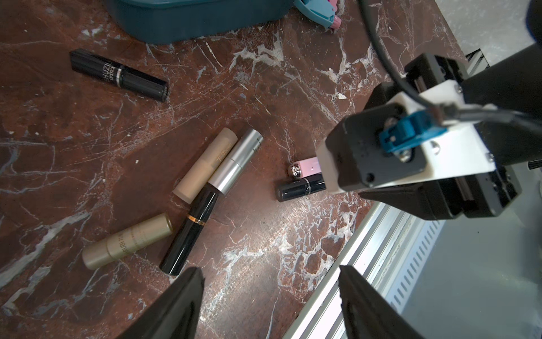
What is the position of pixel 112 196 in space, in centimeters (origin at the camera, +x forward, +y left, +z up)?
(17.7, 14.8, -2.4)

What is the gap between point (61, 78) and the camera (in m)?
0.175

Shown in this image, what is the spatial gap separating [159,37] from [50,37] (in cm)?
9.4

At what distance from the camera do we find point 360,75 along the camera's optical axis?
1.039 ft

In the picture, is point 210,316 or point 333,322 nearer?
point 210,316

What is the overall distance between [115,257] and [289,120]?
22.6cm

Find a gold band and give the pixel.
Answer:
(196, 220)

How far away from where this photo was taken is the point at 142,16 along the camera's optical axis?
6.35 inches

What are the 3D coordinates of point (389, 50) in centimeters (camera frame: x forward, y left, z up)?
(35.4, -22.5, 20.7)

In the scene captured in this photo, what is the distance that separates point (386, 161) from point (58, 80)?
0.272 meters

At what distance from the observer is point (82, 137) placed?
17.4 centimetres

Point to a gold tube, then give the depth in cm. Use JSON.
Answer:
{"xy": [127, 242], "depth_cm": 16.2}

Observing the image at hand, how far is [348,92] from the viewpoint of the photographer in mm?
302

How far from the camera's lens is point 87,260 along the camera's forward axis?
0.152 metres

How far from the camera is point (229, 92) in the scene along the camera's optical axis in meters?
0.231

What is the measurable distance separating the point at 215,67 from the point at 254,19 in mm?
74

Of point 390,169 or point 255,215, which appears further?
point 255,215

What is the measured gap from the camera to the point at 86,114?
178 millimetres

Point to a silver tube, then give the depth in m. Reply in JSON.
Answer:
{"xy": [237, 161], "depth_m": 0.203}

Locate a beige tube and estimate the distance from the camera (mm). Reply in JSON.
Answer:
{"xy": [205, 173], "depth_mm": 193}

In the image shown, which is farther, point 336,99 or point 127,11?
point 336,99
